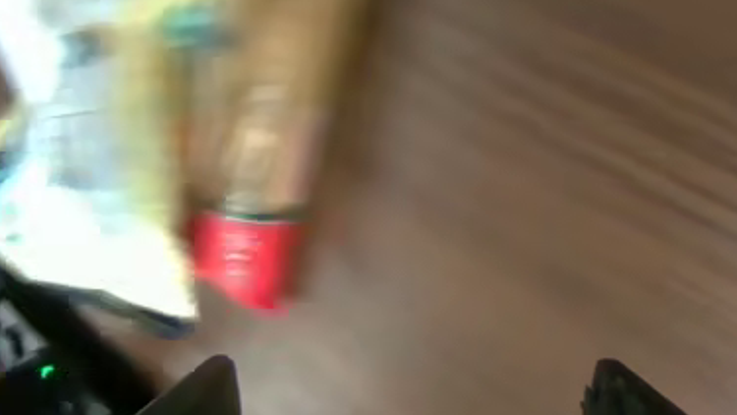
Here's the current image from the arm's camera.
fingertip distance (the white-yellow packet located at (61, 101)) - 0.209 m
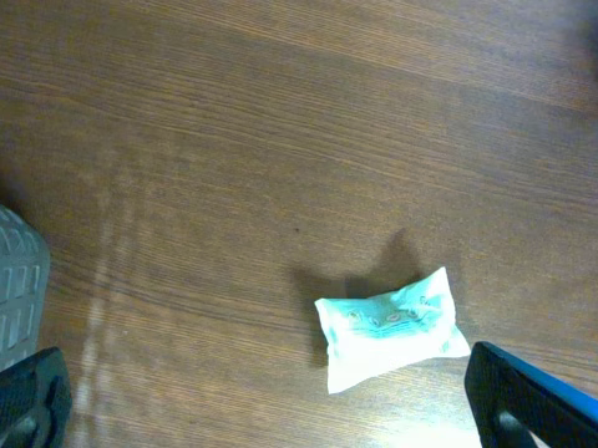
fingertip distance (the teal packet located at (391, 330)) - 0.272 m
